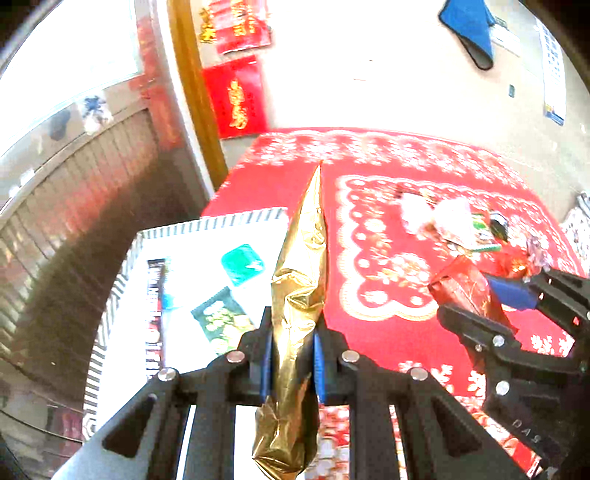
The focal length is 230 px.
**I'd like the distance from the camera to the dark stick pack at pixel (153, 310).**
Around 20.6cm.

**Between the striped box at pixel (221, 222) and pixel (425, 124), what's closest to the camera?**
The striped box at pixel (221, 222).

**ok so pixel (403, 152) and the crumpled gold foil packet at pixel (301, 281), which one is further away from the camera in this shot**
Pixel (403, 152).

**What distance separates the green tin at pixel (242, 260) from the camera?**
Around 24.9cm.

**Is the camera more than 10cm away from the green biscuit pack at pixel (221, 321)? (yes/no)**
Yes.

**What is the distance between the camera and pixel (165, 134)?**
Around 47.3cm.

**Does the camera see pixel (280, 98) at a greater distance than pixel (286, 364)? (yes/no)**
Yes.

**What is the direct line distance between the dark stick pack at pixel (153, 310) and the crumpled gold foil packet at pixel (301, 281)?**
Around 18.9cm.

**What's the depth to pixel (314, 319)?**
Around 9.8cm.

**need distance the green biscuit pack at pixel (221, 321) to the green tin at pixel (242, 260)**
Around 7.3cm.

